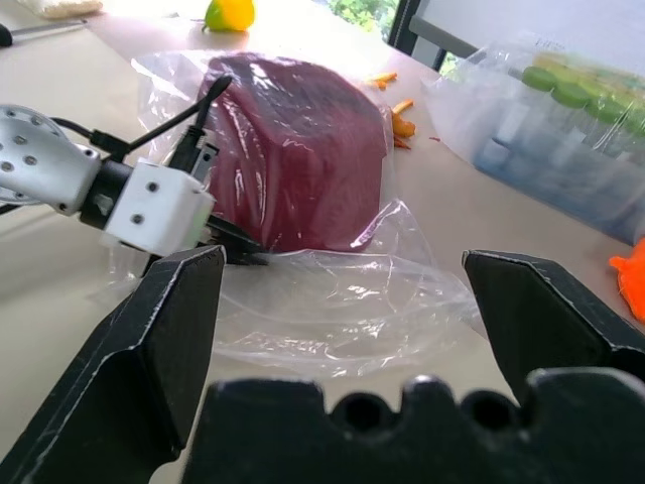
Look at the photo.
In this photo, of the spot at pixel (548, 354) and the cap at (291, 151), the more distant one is the cap at (291, 151).
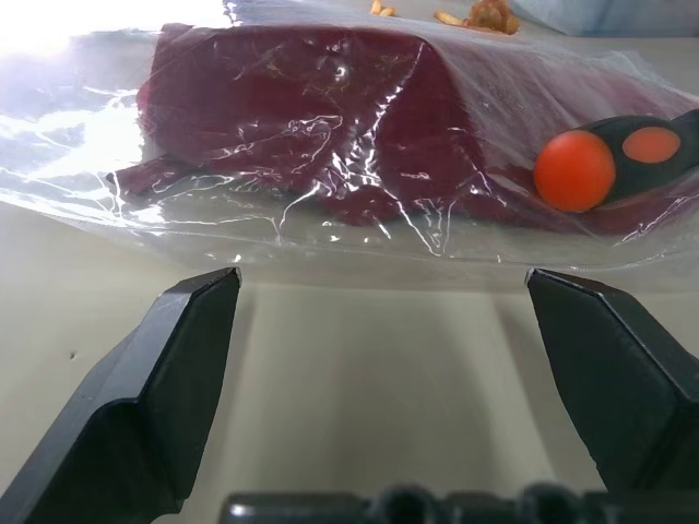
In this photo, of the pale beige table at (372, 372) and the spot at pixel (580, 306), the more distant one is the pale beige table at (372, 372).
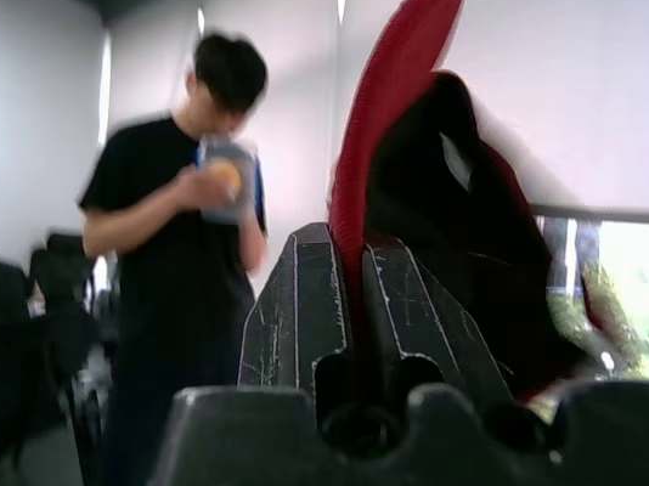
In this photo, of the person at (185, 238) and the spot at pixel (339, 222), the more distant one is the person at (185, 238).
